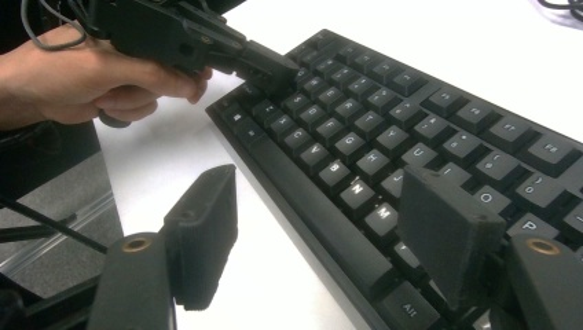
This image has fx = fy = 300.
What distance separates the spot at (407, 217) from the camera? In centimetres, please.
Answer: 8.8 centimetres
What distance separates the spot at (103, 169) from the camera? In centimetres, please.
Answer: 129.0 centimetres
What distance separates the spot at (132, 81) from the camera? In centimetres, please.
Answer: 19.8 centimetres
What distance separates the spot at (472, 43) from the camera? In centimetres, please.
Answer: 22.9 centimetres
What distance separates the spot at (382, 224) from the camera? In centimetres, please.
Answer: 13.9 centimetres
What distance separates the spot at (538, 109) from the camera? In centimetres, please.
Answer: 17.7 centimetres
